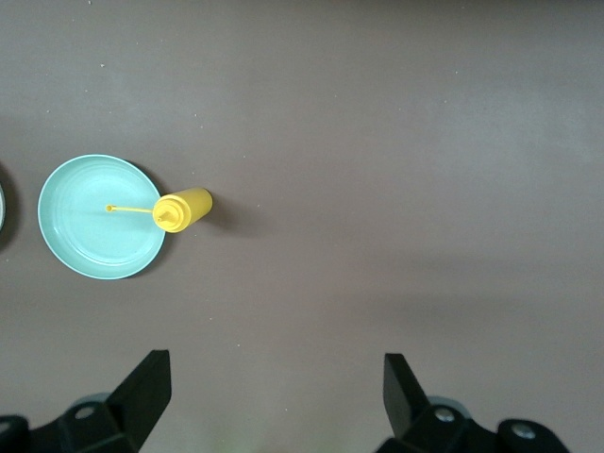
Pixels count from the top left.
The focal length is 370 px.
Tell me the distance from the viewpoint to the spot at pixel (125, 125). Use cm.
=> 56.9 centimetres.
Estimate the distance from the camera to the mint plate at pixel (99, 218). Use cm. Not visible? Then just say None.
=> 58.7 centimetres.
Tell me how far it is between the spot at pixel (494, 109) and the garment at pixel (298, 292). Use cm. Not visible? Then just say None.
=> None
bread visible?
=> Nope.
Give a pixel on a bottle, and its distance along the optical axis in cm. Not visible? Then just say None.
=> (182, 209), 44.1 centimetres
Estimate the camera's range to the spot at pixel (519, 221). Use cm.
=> 60.8 centimetres.
